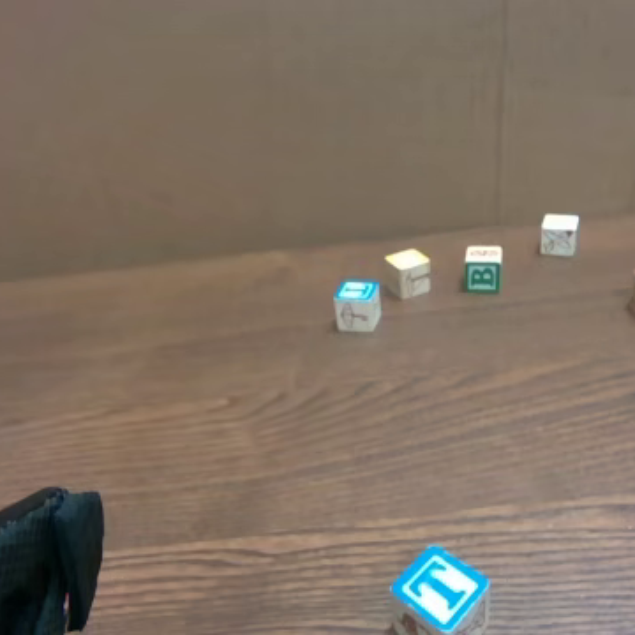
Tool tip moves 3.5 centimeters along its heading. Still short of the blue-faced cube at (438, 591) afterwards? Yes
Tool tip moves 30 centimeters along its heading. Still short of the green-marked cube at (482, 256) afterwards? Yes
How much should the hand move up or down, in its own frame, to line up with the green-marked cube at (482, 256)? Down by 9.6 centimeters
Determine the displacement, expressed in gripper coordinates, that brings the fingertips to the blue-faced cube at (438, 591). Right by 3.3 centimeters, down by 12.6 centimeters, forward by 8.7 centimeters
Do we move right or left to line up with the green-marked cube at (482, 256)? Right
